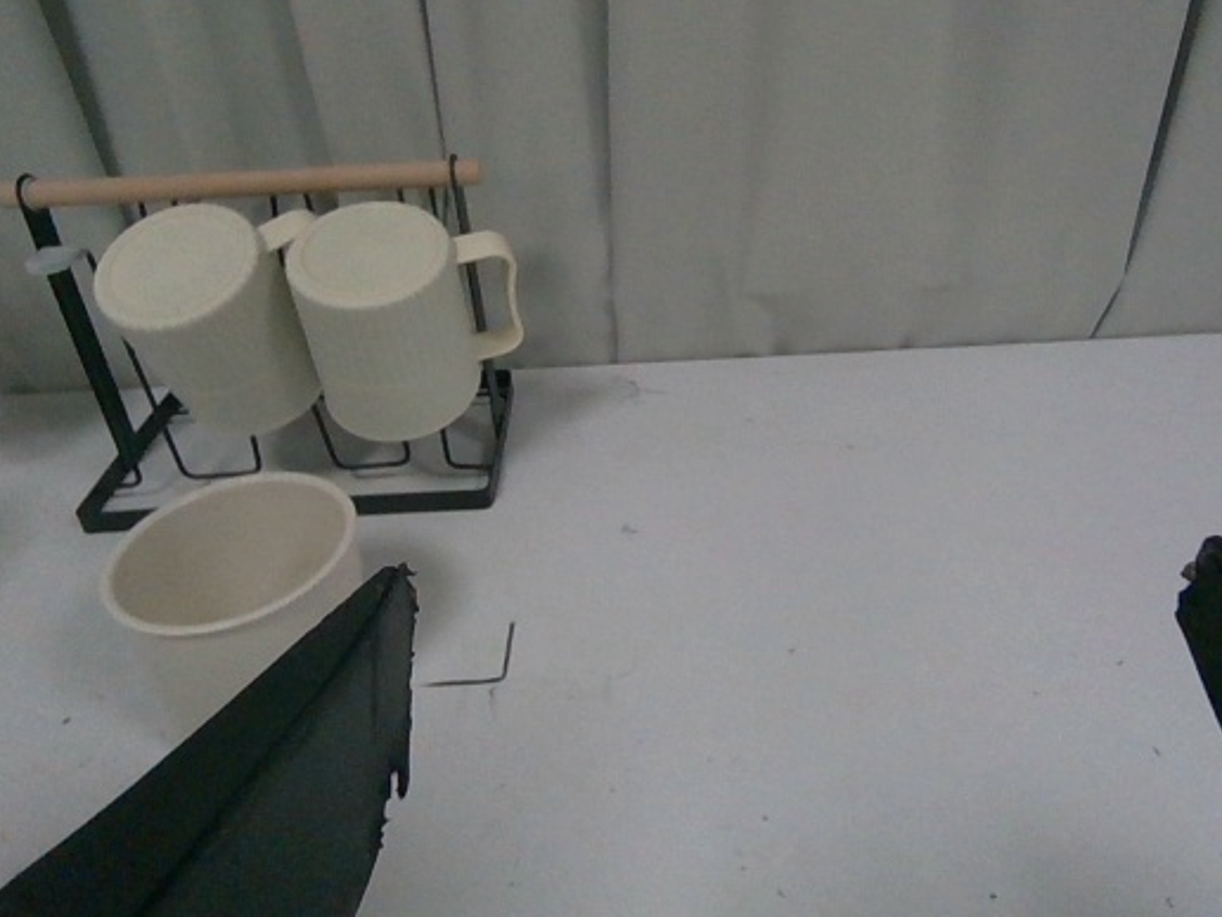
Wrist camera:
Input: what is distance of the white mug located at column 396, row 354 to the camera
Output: 44.3 cm
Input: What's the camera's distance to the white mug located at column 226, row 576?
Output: 41.5 cm
